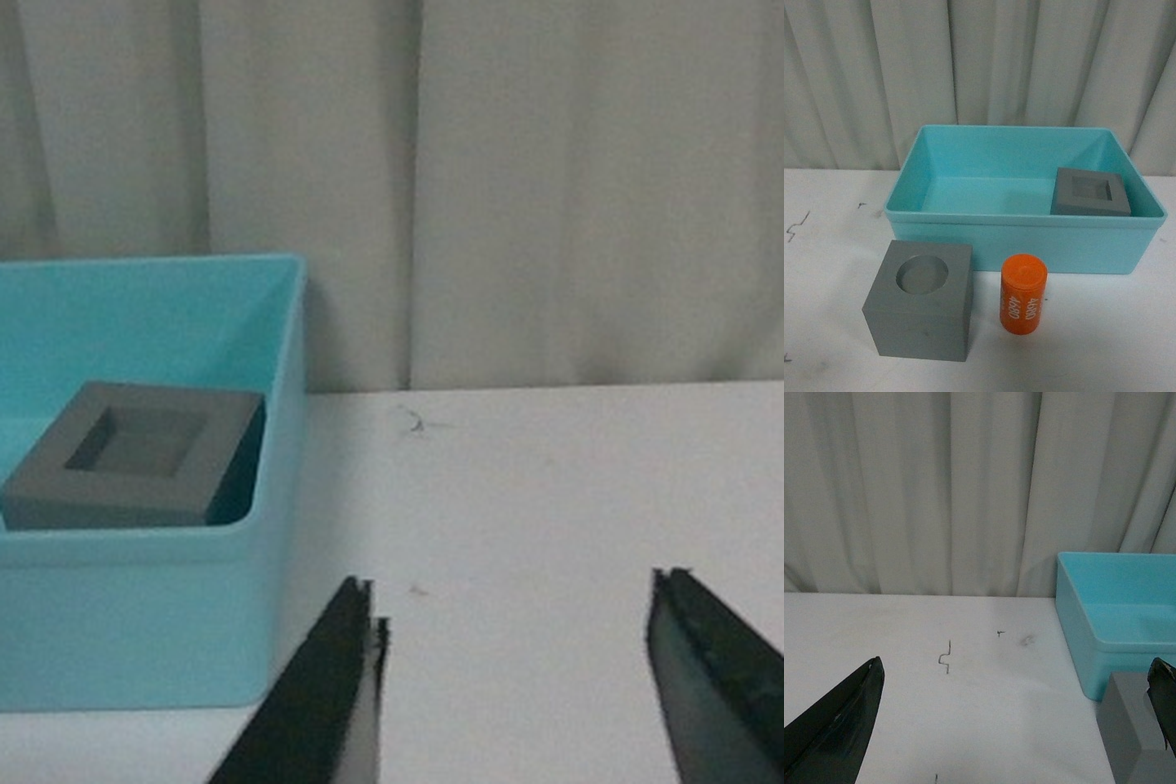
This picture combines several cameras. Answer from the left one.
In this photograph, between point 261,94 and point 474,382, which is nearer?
point 261,94

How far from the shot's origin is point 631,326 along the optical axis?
2.004ft

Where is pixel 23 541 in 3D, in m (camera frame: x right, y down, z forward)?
(-0.131, 0.053, 0.358)

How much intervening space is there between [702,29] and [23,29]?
34.0 centimetres

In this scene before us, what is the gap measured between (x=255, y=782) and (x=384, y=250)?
0.513m

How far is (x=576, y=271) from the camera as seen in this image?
581 mm

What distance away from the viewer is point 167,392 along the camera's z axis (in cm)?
47.3

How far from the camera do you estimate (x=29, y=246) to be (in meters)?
0.576

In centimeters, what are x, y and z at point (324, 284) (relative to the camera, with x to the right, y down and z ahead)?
(-4.0, -6.3, 58.3)

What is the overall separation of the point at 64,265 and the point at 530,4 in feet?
0.940

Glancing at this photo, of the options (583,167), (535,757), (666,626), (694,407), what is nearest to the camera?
(666,626)

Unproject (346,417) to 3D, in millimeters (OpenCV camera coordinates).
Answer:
(-27, 15, 602)

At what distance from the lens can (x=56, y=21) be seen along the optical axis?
1.604ft

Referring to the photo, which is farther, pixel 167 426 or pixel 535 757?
pixel 167 426

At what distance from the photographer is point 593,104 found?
0.521 m

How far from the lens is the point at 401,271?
582 mm

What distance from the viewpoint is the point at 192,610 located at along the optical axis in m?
0.384

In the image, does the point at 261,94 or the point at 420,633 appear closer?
the point at 420,633

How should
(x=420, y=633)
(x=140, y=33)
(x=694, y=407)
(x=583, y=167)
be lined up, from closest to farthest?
1. (x=420, y=633)
2. (x=140, y=33)
3. (x=583, y=167)
4. (x=694, y=407)

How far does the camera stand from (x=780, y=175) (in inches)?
21.77

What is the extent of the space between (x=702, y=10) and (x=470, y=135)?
13.0 centimetres

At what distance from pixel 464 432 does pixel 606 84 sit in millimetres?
207

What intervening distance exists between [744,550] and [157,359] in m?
0.339
